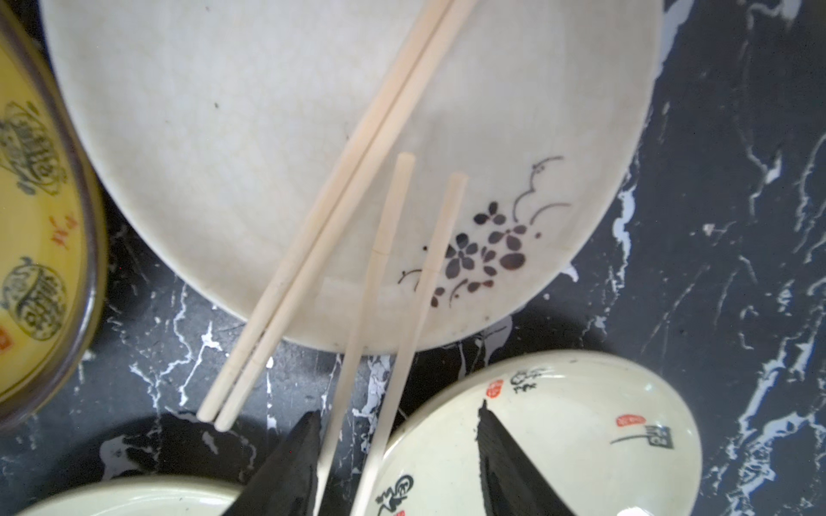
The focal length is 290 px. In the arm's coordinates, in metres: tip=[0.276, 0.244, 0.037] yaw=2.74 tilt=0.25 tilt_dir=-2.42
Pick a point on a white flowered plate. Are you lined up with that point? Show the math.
White flowered plate: at (224, 133)
Where the gripper would land: (409, 391)
Offset right in the image ≈ -0.056 m
Offset up in the image ≈ 0.085 m
Image right, in the arm's axes = (cos(yaw), sin(yaw)) = (cos(2.74), sin(2.74)) = (-0.920, 0.391)
Image up, in the arm's axes = (-sin(yaw), cos(yaw)) = (-0.391, -0.920)
Move = offset right × image right + offset up × image up = -0.056 × (-0.920, 0.391) + 0.085 × (-0.391, -0.920) = (0.018, -0.100) m
New position = tip + move = (0.276, 0.244) + (0.018, -0.100) = (0.294, 0.144) m
Length of the move = √(0.018² + (-0.100)²) = 0.102 m
Lined up (within 0.02 m)? 0.102 ≥ 0.02, so no
